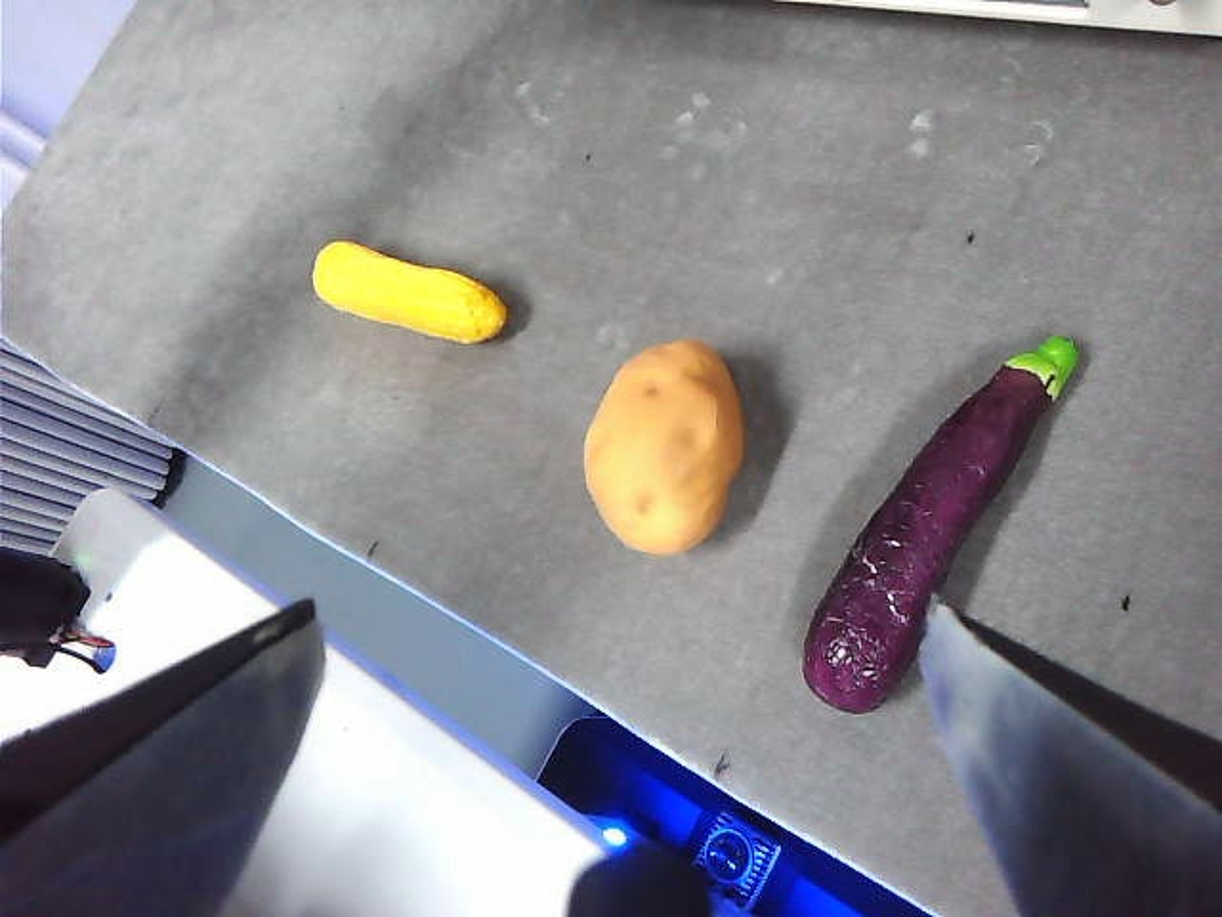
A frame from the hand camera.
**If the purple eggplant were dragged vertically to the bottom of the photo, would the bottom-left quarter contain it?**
no

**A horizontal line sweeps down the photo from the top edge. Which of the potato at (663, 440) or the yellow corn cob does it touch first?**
the yellow corn cob

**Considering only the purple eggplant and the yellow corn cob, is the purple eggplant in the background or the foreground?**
the foreground

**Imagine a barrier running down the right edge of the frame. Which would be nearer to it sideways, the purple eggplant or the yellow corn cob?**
the purple eggplant

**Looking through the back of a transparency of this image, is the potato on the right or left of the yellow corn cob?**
left

